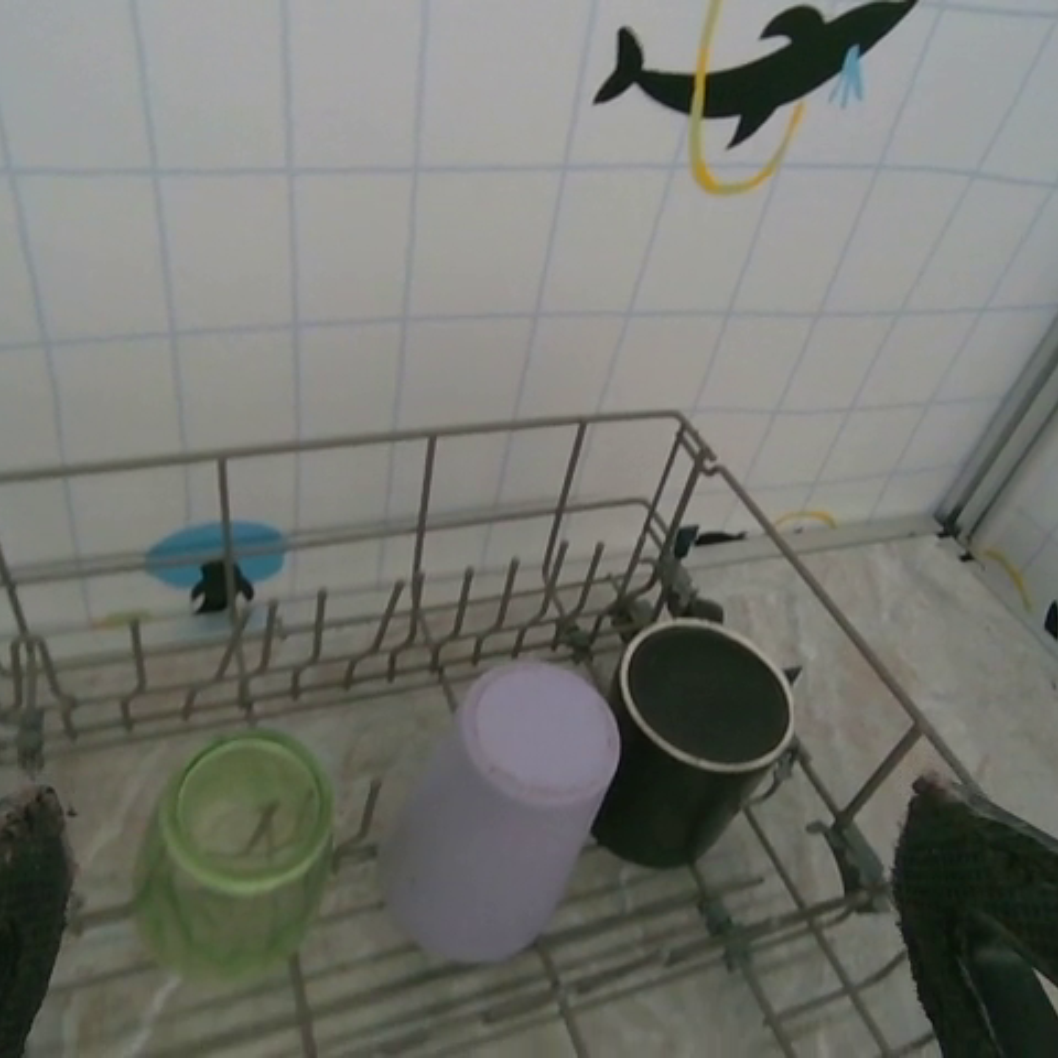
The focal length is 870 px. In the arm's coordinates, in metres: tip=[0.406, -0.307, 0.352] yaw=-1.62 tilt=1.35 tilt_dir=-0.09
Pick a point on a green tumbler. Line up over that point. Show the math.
Green tumbler: pixel (239, 843)
Going straight down, the gripper lands: below the picture
Error right in the picture ≈ -0.060 m
Error up in the picture ≈ 0.115 m
Picture right, in the arm's axes = (cos(yaw), sin(yaw)) = (cos(-1.62), sin(-1.62)) = (-0.049, -0.999)
Picture up, in the arm's axes = (-sin(yaw), cos(yaw)) = (0.999, -0.049)
Move = error right × picture right + error up × picture up = -0.060 × (-0.049, -0.999) + 0.115 × (0.999, -0.049) = (0.118, 0.054) m
Goal = tip + move = (0.406, -0.307) + (0.118, 0.054) = (0.524, -0.253) m
Distance to move = √(0.118² + 0.054²) = 0.130 m
Lined up before moving (within 0.02 m)? 0.130 ≥ 0.02, so no
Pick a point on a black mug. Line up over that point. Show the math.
Black mug: pixel (704, 706)
Going straight down, the gripper lands: below the picture
Error right in the picture ≈ 0.126 m
Error up in the picture ≈ 0.185 m
Picture right, in the arm's axes = (cos(yaw), sin(yaw)) = (cos(-1.62), sin(-1.62)) = (-0.049, -0.999)
Picture up, in the arm's axes = (-sin(yaw), cos(yaw)) = (0.999, -0.049)
Move = error right × picture right + error up × picture up = 0.126 × (-0.049, -0.999) + 0.185 × (0.999, -0.049) = (0.179, -0.135) m
Goal = tip + move = (0.406, -0.307) + (0.179, -0.135) = (0.585, -0.442) m
Distance to move = √(0.179² + (-0.135)²) = 0.224 m
Lined up before moving (within 0.02 m)? 0.224 ≥ 0.02, so no
